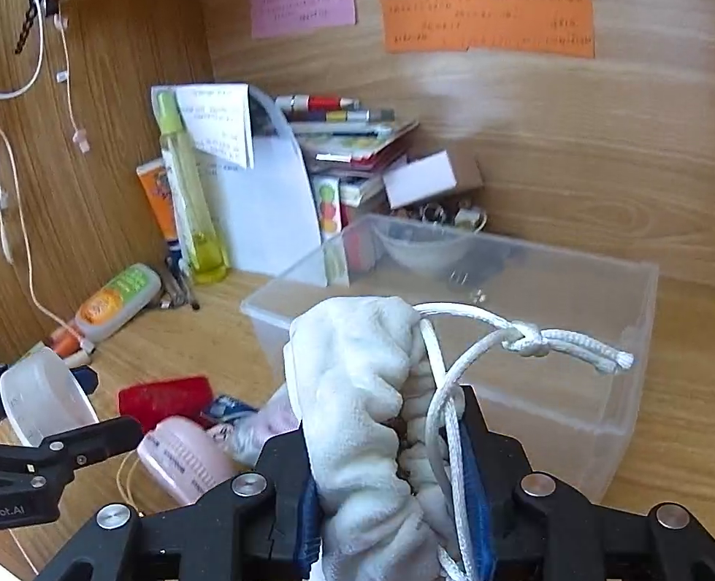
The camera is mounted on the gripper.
1. In this picture, how far from the camera is the point at column 579, row 157? Answer in metres. No need to be exact.
0.38 metres
2. For this image, determine the depth of the point at column 188, row 263. Answer in metres. No need to be exact.
0.52 metres
3. Based on this photo, what's the distance between the point at column 50, row 525 and the point at column 604, row 14? Answer in metres. No need to be exact.
0.60 metres
4. In terms of distance to the camera, which is greater: the point at column 50, row 525 or the point at column 142, row 245?
the point at column 142, row 245
5. What's the distance to the point at column 58, row 34 from the camera position? Answer in metres. No need to be exact.
0.34 metres
